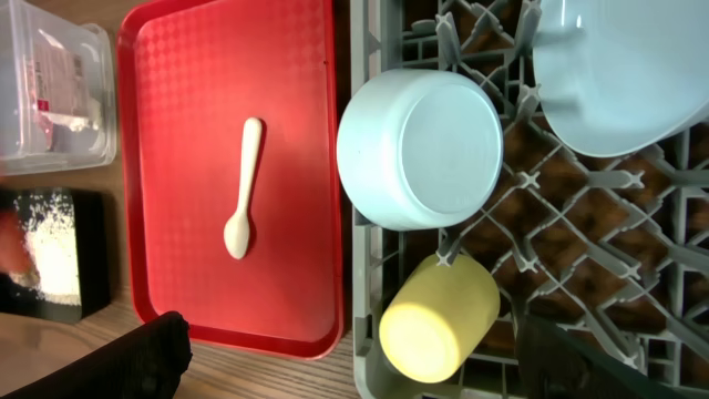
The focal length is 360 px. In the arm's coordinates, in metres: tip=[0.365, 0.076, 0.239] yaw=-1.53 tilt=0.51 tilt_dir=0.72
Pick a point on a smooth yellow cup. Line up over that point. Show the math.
Smooth yellow cup: pixel (439, 317)
Where the gripper would land: (441, 229)
Gap right in the image ≈ 0.008 m
Gap up in the image ≈ -0.044 m
Image right, in the arm's axes = (cos(yaw), sin(yaw)) = (cos(-1.53), sin(-1.53)) = (0.041, -0.999)
Image up, in the arm's axes = (-sin(yaw), cos(yaw)) = (0.999, 0.041)
Move = gap right * image right + gap up * image up = 0.008 * (0.041, -0.999) + (-0.044) * (0.999, 0.041) = (-0.044, -0.010) m
New position = tip + move = (0.365, 0.076) + (-0.044, -0.010) = (0.321, 0.066) m
Distance to move = sqrt((-0.044)^2 + (-0.010)^2) = 0.045 m
Lined up before moving (within 0.02 m)? 0.045 >= 0.02, so no
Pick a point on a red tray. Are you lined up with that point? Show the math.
Red tray: pixel (227, 60)
Where the gripper would land: (441, 229)
Gap right in the image ≈ -0.239 m
Gap up in the image ≈ 0.179 m
Image right, in the arm's axes = (cos(yaw), sin(yaw)) = (cos(-1.53), sin(-1.53)) = (0.041, -0.999)
Image up, in the arm's axes = (-sin(yaw), cos(yaw)) = (0.999, 0.041)
Move = gap right * image right + gap up * image up = -0.239 * (0.041, -0.999) + 0.179 * (0.999, 0.041) = (0.169, 0.246) m
New position = tip + move = (0.365, 0.076) + (0.169, 0.246) = (0.534, 0.322) m
Distance to move = sqrt(0.169^2 + 0.246^2) = 0.298 m
Lined up (within 0.02 m)? 0.298 >= 0.02, so no
